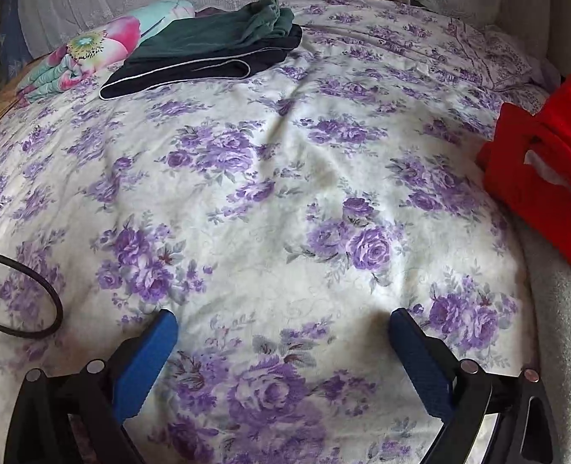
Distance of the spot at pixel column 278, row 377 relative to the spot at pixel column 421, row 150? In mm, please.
186 millimeters
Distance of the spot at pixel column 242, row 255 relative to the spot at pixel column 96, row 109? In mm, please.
318 millimeters
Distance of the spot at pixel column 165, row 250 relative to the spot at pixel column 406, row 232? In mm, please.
123 millimeters
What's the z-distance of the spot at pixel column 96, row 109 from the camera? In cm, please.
25.0 centimeters
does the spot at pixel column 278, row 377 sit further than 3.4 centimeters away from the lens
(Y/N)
Y
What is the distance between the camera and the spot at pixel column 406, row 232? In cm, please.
12.8 centimeters
